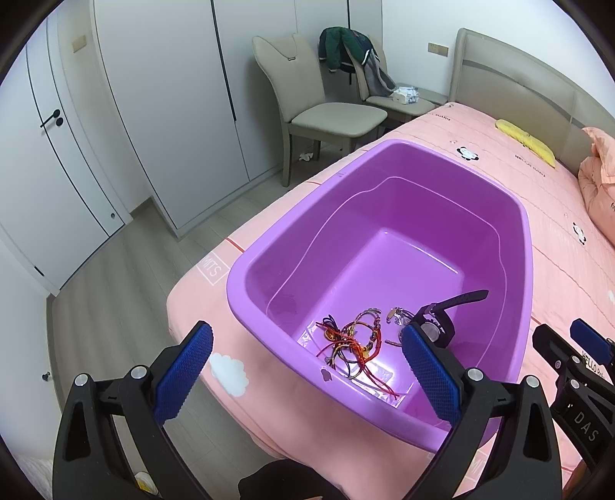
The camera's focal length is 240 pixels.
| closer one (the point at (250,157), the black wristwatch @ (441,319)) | the black wristwatch @ (441,319) |
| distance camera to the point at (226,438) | 61.1 cm |
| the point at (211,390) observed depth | 29.5 cm |
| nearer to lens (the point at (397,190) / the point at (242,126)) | the point at (397,190) |
